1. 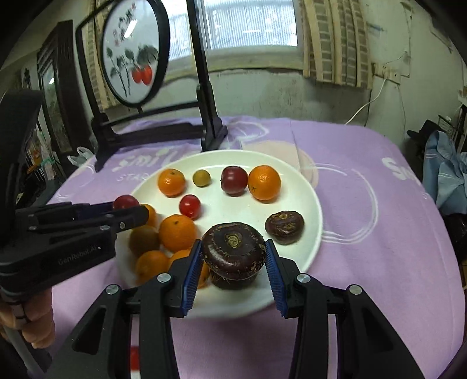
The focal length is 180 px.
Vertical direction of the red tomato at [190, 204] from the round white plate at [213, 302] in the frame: up
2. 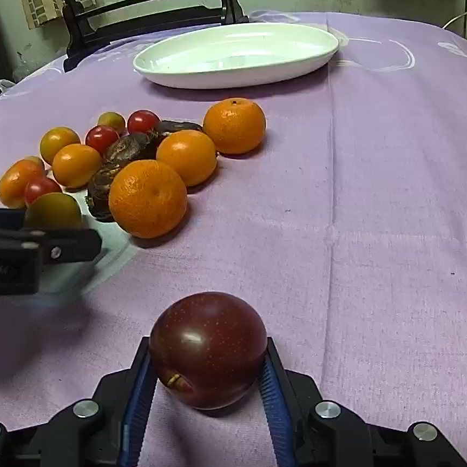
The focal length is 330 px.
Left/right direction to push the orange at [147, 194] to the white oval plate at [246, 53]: right.
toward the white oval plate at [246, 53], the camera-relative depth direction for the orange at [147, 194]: farther
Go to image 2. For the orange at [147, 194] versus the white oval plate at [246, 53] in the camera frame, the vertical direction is down.
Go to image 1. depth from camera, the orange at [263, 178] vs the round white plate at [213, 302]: farther
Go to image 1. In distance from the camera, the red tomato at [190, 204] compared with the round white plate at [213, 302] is farther.
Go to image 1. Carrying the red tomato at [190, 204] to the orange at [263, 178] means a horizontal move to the right in the frame.
